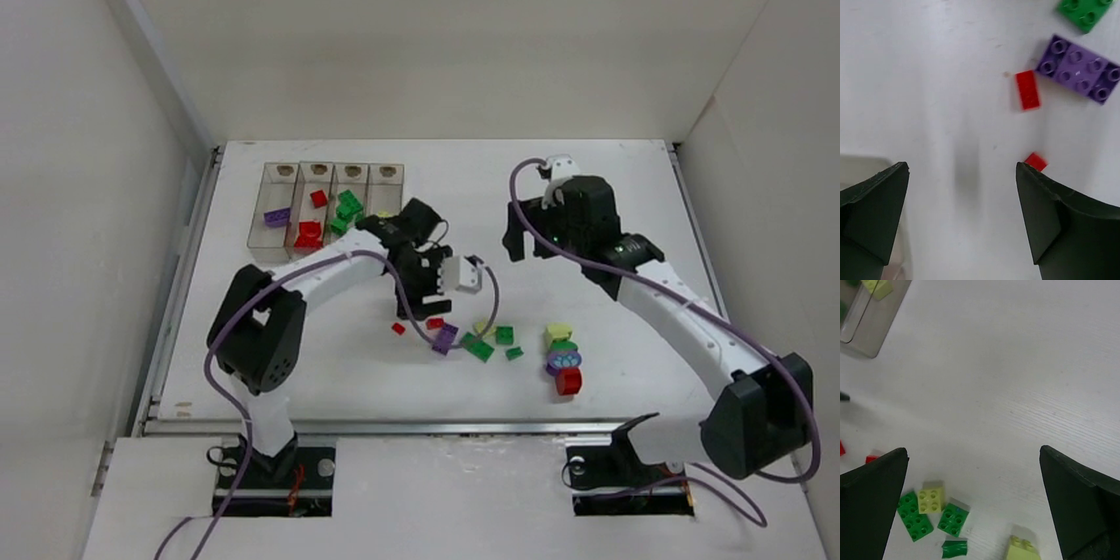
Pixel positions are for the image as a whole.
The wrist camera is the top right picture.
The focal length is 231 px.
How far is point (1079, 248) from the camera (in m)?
0.064
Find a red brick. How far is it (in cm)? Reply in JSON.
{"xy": [1026, 89], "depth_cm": 19.5}
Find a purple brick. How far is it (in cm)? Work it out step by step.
Position in the image: (1080, 68)
Edges: (1044, 52), (1114, 87)
Apparent size = √((1114 - 1044)² + (87 - 52)²) = 78 px
Physical size ≈ 6.2 cm
Depth = focal length · physical size / apparent size = 231 · 6.2 / 78 = 18.4 cm
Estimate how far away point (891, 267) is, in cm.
30.6
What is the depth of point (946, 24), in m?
0.195
